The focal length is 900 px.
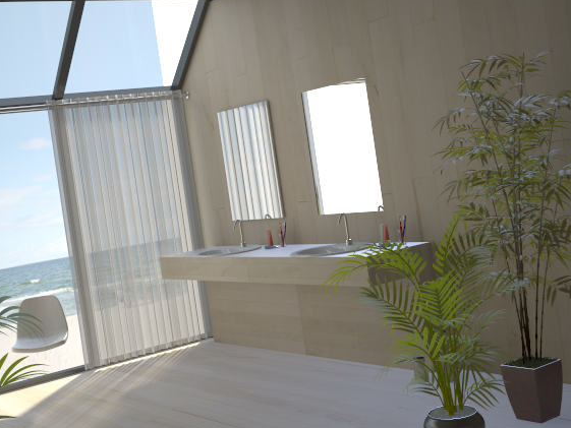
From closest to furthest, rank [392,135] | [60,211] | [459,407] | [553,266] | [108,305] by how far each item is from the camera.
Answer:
[459,407] < [553,266] < [392,135] < [108,305] < [60,211]

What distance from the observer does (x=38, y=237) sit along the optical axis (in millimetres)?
16702

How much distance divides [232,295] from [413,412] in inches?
103

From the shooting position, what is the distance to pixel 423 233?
5.59 metres

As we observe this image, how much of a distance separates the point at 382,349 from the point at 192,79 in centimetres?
284

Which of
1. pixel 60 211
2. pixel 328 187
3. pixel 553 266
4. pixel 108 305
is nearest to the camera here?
pixel 553 266

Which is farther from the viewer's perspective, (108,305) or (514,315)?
(108,305)

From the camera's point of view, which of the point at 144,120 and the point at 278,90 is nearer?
the point at 278,90

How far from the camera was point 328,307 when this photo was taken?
244 inches

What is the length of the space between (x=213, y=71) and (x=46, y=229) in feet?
34.5

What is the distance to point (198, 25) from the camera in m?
7.12

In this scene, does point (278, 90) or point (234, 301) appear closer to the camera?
point (278, 90)

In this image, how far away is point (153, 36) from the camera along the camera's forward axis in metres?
17.4

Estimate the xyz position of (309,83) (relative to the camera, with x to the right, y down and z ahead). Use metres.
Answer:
(0.17, -0.90, 6.21)

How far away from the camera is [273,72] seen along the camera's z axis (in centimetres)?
651

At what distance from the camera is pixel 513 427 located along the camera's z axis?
4.33 meters

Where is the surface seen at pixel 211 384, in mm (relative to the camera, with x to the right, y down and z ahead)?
(-491, 1122, 5945)

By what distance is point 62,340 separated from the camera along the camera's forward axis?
6.07 metres

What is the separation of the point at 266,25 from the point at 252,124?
0.75 meters

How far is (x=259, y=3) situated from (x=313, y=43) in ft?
2.21

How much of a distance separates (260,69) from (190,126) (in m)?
1.10

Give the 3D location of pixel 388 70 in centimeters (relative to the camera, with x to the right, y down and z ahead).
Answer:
(63, -89, 562)

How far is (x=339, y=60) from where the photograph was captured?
19.5ft
